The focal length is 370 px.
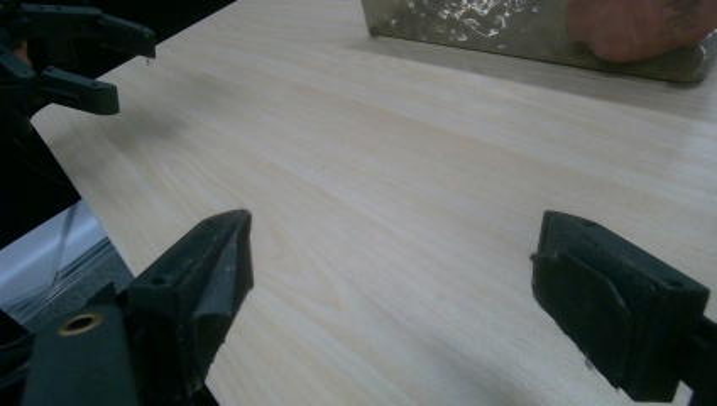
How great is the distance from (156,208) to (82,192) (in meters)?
0.096

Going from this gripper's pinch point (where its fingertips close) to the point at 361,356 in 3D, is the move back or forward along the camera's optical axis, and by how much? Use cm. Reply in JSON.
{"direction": "forward", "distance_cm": 4.4}

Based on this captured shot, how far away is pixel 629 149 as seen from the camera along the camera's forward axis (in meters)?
0.190

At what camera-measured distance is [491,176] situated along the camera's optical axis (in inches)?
7.96

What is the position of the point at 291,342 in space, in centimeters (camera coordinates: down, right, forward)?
(6.4, -3.0, 16.8)

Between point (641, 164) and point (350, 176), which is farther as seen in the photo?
point (350, 176)

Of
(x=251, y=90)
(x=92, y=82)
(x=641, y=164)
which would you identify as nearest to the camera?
(x=641, y=164)

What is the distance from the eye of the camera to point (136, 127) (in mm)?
355

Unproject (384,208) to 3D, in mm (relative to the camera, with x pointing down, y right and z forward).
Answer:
(3, 15, 207)

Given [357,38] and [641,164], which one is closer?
[641,164]

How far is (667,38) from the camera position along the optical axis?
19.9 centimetres

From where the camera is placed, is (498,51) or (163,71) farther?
(163,71)

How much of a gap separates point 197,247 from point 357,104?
0.226 metres

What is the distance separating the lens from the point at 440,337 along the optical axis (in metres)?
0.152

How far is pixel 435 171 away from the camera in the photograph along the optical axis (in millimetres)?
215

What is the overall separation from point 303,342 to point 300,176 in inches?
4.43

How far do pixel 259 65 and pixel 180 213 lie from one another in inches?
7.73

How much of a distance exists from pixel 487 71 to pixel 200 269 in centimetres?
25.7

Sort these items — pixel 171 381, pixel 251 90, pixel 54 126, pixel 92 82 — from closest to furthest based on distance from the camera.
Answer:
pixel 171 381 < pixel 92 82 < pixel 251 90 < pixel 54 126

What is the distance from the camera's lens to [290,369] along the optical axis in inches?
6.29

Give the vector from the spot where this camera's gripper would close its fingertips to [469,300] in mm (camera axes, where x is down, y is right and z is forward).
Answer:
(36, 40, 48)

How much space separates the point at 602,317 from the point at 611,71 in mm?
219

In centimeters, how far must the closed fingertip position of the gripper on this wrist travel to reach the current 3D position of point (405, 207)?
9.3

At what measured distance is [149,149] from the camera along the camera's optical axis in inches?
12.60

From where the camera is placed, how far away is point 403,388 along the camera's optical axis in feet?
0.471

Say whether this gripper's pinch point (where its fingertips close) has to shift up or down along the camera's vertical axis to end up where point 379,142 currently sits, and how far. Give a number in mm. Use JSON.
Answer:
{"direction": "up", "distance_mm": 46}

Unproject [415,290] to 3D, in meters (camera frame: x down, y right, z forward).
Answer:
(0.040, 0.026, 0.170)
